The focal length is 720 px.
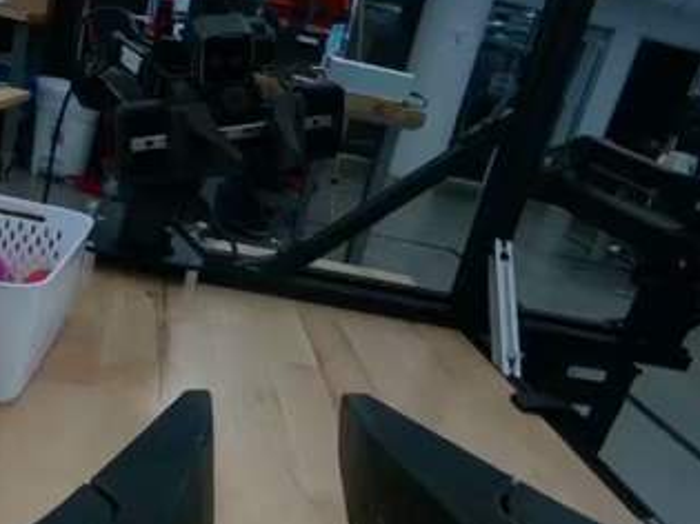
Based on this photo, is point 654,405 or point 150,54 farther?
point 654,405

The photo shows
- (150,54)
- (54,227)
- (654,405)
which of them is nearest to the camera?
(54,227)

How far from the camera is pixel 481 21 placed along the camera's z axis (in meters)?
5.002

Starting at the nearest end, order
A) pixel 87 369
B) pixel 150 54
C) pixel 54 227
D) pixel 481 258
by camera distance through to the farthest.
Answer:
pixel 87 369 < pixel 54 227 < pixel 150 54 < pixel 481 258

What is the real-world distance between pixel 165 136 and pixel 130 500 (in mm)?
532

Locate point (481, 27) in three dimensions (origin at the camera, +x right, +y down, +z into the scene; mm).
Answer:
(813, -1515, 5008)

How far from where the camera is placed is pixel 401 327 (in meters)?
0.798

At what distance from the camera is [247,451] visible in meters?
0.457

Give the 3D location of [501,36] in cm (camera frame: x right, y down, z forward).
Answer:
(94.5, -146.2, 504.7)

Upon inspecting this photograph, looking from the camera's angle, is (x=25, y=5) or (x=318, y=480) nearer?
(x=318, y=480)

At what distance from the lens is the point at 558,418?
26.26 inches

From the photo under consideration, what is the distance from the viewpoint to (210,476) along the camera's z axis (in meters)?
0.089

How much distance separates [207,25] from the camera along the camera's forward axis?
57.4 centimetres

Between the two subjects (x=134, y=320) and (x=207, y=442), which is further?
(x=134, y=320)

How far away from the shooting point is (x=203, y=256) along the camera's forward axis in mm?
752

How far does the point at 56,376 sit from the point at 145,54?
34.2 centimetres

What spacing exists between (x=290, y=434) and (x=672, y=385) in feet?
11.483

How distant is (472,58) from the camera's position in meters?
5.020

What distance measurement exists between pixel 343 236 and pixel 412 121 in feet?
5.790

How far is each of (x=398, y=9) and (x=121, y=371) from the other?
185.61 inches

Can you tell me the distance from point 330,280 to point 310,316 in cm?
9.2

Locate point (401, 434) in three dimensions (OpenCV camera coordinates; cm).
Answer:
(0.6, 2.1, 9.1)

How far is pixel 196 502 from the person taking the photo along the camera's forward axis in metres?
0.077
